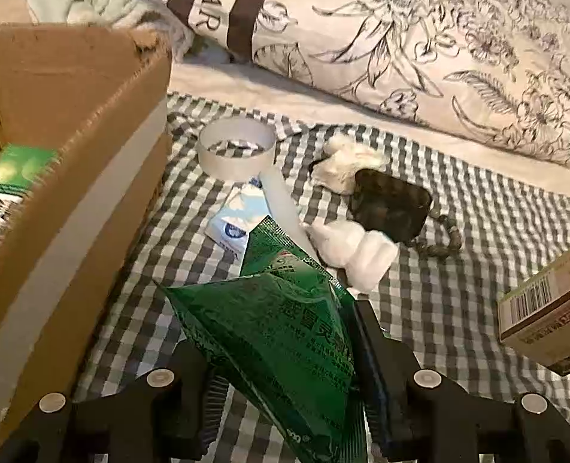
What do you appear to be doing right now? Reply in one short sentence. I seem to be picking up a shiny green wrapper or packet from a cluttered checked cloth.
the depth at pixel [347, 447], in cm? 7.9
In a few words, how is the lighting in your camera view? Fairly bright and even
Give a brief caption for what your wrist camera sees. Gripper at a green packet amid clutter on checked fabric
